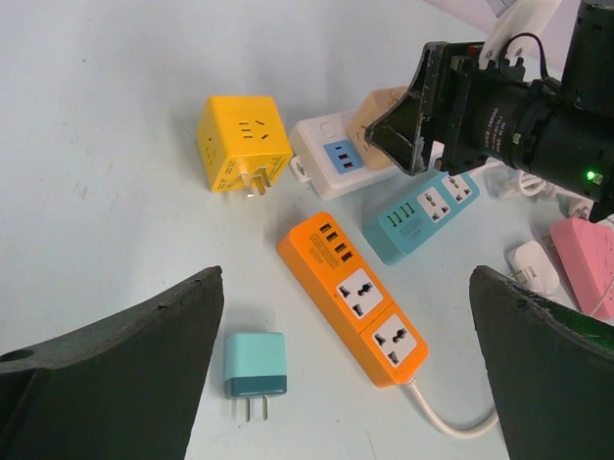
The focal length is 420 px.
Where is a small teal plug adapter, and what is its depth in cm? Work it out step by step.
Location: (256, 349)
Endpoints: (224, 377), (286, 377)
Size in pixels = 286 − 224 = 62 px
Real size ≈ 4.3 cm
Depth = focal length × real size ÷ size in pixels = 420 × 4.3 ÷ 62 = 29.1 cm
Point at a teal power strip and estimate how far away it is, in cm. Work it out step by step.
Location: (405, 225)
Endpoints: (408, 193), (435, 232)
Size in pixels = √((435 − 408)² + (232 − 193)²) = 47 px
Real size ≈ 4.8 cm
Depth = focal length × real size ÷ size in pixels = 420 × 4.8 ÷ 47 = 42.9 cm
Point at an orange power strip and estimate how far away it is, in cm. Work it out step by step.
Location: (359, 308)
Endpoints: (297, 225), (410, 378)
Size in pixels = √((410 − 297)² + (378 − 225)²) = 190 px
Real size ≈ 15.9 cm
Depth = focal length × real size ÷ size in pixels = 420 × 15.9 ÷ 190 = 35.1 cm
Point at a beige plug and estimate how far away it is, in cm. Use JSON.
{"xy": [382, 98], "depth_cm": 38.7}
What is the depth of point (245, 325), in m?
0.333
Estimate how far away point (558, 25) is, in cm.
73.4
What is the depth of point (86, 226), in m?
0.308
